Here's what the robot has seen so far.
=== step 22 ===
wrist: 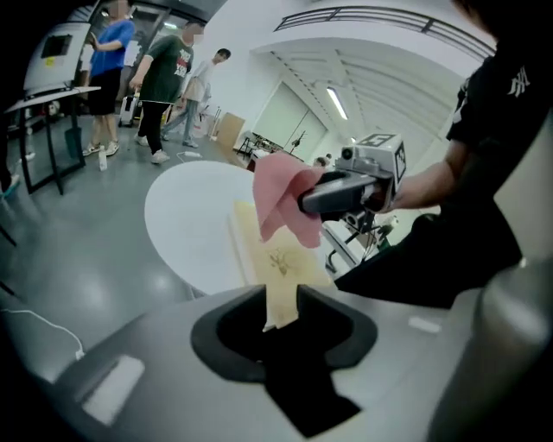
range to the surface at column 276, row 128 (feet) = 13.5
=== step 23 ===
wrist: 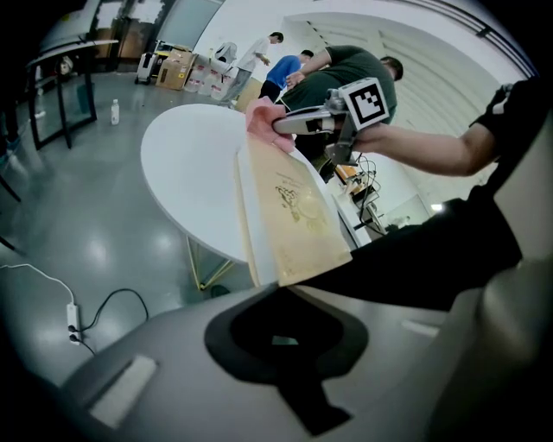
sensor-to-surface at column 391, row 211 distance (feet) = 15.7
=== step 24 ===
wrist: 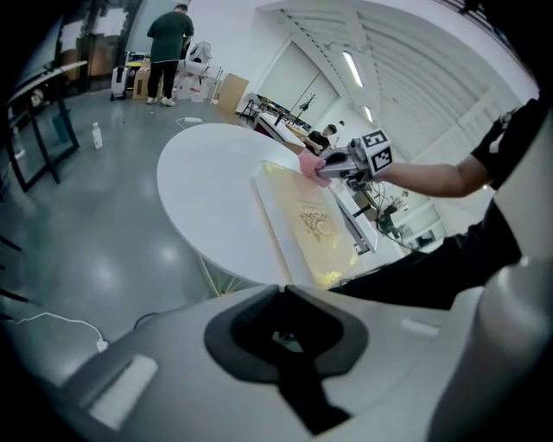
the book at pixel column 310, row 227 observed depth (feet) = 0.7
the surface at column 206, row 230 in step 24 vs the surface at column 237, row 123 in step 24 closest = surface at column 206, row 230 in step 24
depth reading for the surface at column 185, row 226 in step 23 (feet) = 0.4
